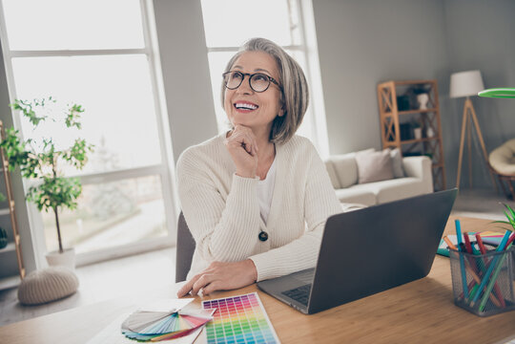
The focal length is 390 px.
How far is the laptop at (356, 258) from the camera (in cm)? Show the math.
Opposite edges: (257, 286), (446, 224)
Actual size across the line of sight ~ 35.6 cm
Apparent size = sqrt((446 - 257)**2 + (286 - 224)**2) = 199 px
Depth = focal length * actual size / apparent size = 390 * 35.6 / 199 = 69.8 cm
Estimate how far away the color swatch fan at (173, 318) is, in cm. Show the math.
Opposite edges: (122, 333), (215, 309)
Actual size across the line of sight ~ 17.0 cm
Apparent size = sqrt((215 - 122)**2 + (333 - 309)**2) = 96 px
Depth = focal length * actual size / apparent size = 390 * 17.0 / 96 = 69.1 cm
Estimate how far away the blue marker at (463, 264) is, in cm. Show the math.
Opposite edges: (457, 219), (466, 299)
Actual size across the line of sight ~ 13.5 cm
Apparent size = sqrt((466 - 457)**2 + (299 - 219)**2) = 81 px
Depth = focal length * actual size / apparent size = 390 * 13.5 / 81 = 65.0 cm
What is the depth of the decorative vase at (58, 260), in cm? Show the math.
Opposite edges: (45, 258), (75, 258)
Actual size across the line of sight ~ 26.0 cm
Apparent size = 75 - 45 = 30 px
Depth = focal length * actual size / apparent size = 390 * 26.0 / 30 = 338.0 cm
